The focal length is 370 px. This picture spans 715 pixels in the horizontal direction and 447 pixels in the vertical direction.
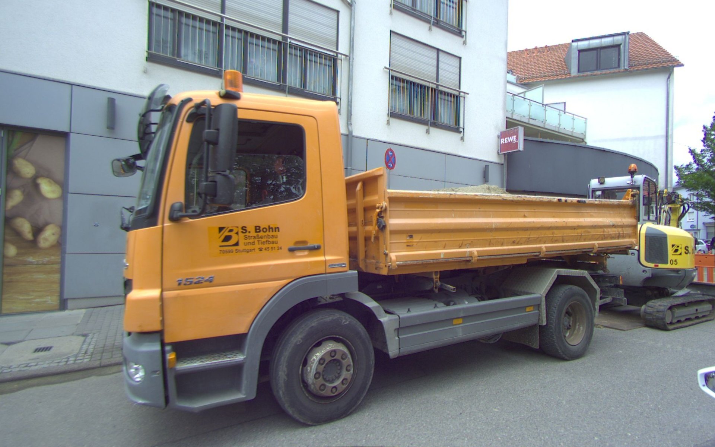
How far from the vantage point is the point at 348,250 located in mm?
3608

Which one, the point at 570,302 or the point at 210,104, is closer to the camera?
the point at 210,104

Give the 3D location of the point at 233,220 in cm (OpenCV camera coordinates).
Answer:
(-90, -4, 259)

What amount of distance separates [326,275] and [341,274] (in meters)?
0.13

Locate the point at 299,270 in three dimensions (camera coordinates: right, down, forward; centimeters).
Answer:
(-47, 33, 280)

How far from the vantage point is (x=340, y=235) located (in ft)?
9.85

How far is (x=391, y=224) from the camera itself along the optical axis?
3.15 meters

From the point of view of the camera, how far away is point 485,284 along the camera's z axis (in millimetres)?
4734

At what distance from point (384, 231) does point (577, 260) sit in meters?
3.57

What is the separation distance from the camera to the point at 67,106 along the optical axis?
6.06m

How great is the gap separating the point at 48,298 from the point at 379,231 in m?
6.15

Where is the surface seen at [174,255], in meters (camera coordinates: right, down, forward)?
(-1.22, 0.18, 2.40)

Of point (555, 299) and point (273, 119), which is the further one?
point (555, 299)

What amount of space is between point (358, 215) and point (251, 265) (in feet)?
3.99

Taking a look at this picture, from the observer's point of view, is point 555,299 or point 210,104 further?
point 555,299

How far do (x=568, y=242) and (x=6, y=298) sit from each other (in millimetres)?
8234

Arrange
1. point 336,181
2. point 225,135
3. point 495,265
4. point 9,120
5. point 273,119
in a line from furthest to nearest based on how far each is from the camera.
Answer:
point 9,120
point 495,265
point 336,181
point 273,119
point 225,135

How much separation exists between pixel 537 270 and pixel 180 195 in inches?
156

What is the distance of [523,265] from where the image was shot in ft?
15.4

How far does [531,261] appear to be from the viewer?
5434 millimetres

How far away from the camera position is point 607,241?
481 cm

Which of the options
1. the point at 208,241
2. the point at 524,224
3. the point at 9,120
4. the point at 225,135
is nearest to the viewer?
the point at 225,135

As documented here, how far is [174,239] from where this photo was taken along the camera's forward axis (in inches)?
94.8
